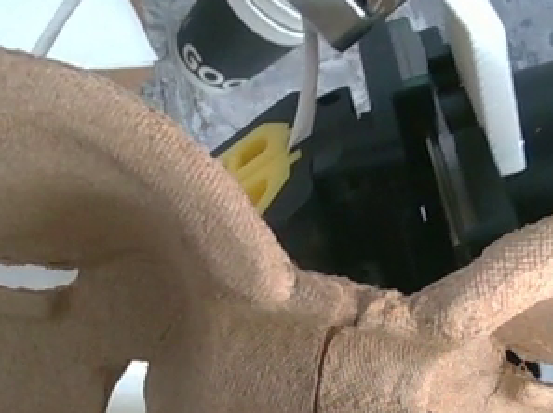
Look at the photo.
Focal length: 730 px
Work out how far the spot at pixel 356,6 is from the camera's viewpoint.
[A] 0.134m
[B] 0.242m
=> A
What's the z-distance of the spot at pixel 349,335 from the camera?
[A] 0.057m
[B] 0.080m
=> B
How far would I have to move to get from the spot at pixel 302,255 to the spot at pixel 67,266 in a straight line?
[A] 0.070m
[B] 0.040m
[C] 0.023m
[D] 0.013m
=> A
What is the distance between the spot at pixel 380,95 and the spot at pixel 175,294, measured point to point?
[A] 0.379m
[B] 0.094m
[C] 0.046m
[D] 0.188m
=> B
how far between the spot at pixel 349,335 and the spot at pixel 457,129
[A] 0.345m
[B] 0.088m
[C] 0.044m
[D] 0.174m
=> B
